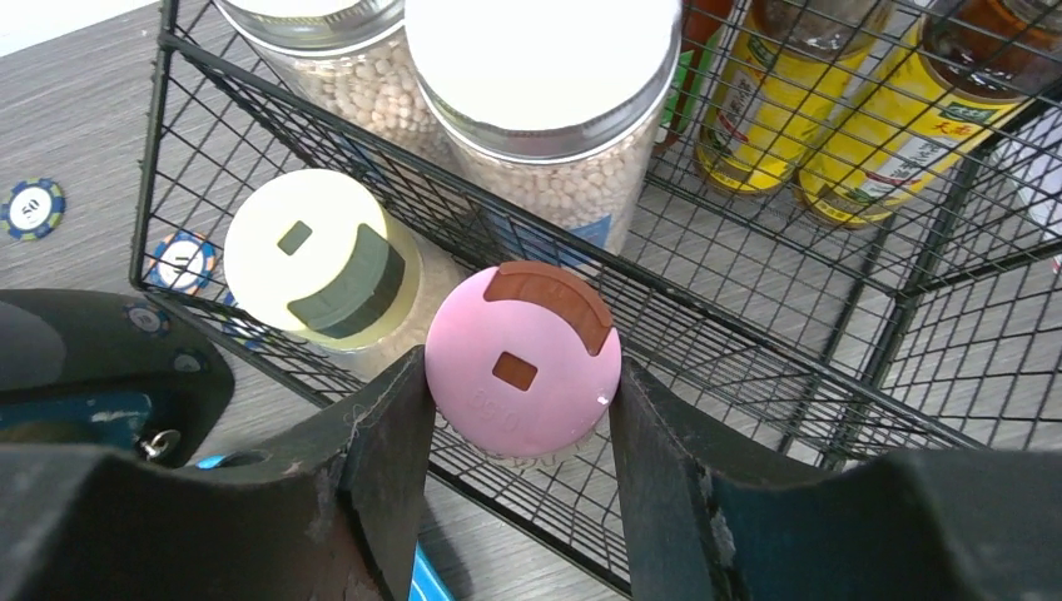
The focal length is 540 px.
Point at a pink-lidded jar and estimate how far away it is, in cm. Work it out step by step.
Pixel: (521, 347)
Edges: (454, 290), (594, 430)
Span in pixels = sqrt((594 - 454)^2 + (430 - 290)^2) = 198 px
Actual span: about 4.7 cm
Depth = focal length * actual span / span in pixels = 540 * 4.7 / 198 = 12.8 cm
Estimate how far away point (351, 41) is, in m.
0.12
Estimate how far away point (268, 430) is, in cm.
28.8
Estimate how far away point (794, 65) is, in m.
0.15
